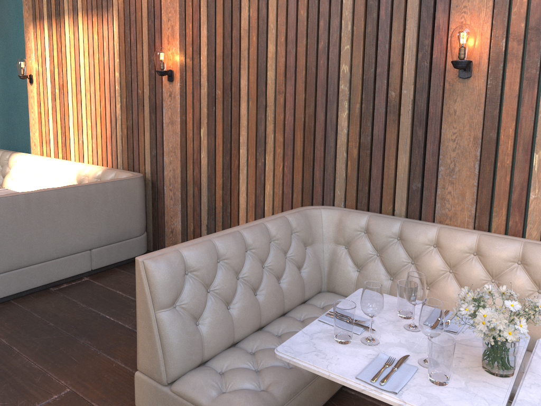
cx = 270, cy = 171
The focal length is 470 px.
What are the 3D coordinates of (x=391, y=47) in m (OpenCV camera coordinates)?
(0.83, -0.84, 3.18)

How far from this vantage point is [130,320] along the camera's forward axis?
346cm

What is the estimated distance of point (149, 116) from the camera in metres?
4.80

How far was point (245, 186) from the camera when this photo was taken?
4.11 m

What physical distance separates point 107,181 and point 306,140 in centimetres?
195

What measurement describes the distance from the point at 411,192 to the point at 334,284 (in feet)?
2.75

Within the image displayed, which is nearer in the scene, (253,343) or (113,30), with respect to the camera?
(253,343)

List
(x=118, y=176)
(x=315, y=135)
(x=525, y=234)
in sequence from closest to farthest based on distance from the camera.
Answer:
(x=525, y=234), (x=315, y=135), (x=118, y=176)

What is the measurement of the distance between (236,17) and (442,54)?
179cm

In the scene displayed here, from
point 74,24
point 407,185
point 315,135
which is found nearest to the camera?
point 407,185

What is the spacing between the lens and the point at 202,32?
4220 mm

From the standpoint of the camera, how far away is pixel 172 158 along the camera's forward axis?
15.3ft

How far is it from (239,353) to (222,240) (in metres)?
0.60

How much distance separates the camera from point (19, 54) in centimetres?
641

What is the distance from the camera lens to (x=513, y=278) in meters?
2.64

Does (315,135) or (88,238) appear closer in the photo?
(315,135)

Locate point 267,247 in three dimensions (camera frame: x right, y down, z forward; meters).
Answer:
(-0.02, 0.47, 2.90)

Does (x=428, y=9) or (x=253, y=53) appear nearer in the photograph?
(x=428, y=9)

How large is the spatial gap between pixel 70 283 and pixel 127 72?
86.7 inches

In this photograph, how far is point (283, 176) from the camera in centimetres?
388

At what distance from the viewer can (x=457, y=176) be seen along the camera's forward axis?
303 cm

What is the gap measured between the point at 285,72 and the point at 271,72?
131 mm

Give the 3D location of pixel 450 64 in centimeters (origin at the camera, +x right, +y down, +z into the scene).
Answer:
(115, -68, 298)
